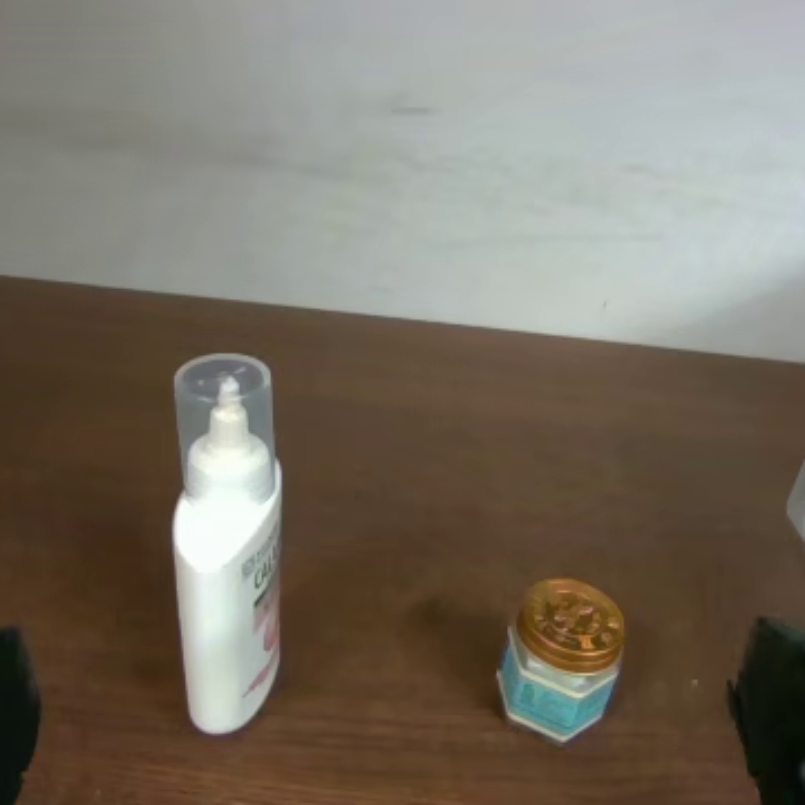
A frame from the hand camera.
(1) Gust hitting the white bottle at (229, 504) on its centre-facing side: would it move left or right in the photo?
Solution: left
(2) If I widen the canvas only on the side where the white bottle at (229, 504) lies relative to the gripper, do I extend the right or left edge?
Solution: left
